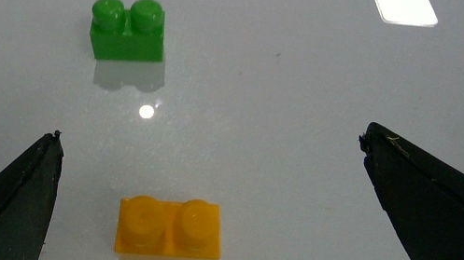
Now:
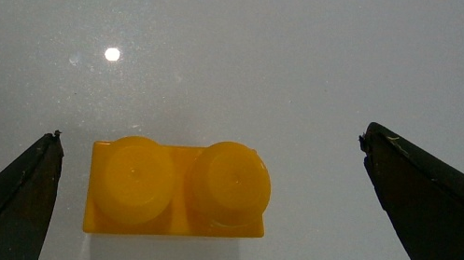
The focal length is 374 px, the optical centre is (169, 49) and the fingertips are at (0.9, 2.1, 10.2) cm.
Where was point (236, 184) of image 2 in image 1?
[197, 223]
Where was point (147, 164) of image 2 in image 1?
[149, 211]
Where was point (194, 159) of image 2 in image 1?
[177, 210]
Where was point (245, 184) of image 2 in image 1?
[202, 223]
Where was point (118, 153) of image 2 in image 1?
[133, 204]
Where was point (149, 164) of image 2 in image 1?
[150, 212]
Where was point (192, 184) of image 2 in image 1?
[176, 224]
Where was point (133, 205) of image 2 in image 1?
[140, 234]
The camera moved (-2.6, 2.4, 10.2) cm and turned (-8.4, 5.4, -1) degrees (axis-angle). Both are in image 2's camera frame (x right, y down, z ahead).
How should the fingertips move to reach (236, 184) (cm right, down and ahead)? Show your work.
Match in image 1: (197, 223)
Lens distortion: small
With the camera's turn undone = (197, 223) rotated by (8.4, -5.4, 1) degrees = (159, 160)
Disparity in x = 159 - 236 = -77 px
Pixels from centre = 159 - 169 = -10 px
Depth = (focal length × move right - pixels from centre × move ahead) / disparity = (374 × (-2.6) - (-10) × 10.2) / (-77) = (-972.4 - (-102)) / (-77) = -870.4 / (-77) = 11.3 cm
Right of the camera = (x - centre x) × depth / focal length = (236 - 169) × 11.3 / 374 = 2.0 cm
Down from the camera = (y - centre y) × depth / focal length = (184 - 49) × 11.3 / 374 = 4.1 cm
Offset = (right, down, depth) - fingertips = (2.0, 4.1, 11.3) - (0.9, 2.1, 10.2) = (1.1, 2.0, 1.1) cm
Would closing now pinch that exact spot? no
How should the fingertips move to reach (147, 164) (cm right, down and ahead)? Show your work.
Match in image 1: (149, 211)
Lens distortion: small
With the camera's turn undone = (149, 211) rotated by (8.4, -5.4, 1) degrees = (113, 150)
Disparity in x = 113 - 147 = -34 px
Pixels from centre = 113 - 169 = -56 px
Depth = (focal length × move right - pixels from centre × move ahead) / disparity = (374 × (-2.6) - (-56) × 10.2) / (-34) = (-972.4 - (-571.2)) / (-34) = -401.2 / (-34) = 11.8 cm
Right of the camera = (x - centre x) × depth / focal length = (147 - 169) × 11.8 / 374 = -0.7 cm
Down from the camera = (y - centre y) × depth / focal length = (164 - 49) × 11.8 / 374 = 3.6 cm
Offset = (right, down, depth) - fingertips = (-0.7, 3.6, 11.8) - (0.9, 2.1, 10.2) = (-1.6, 1.5, 1.6) cm
Would closing now pinch that exact spot? no
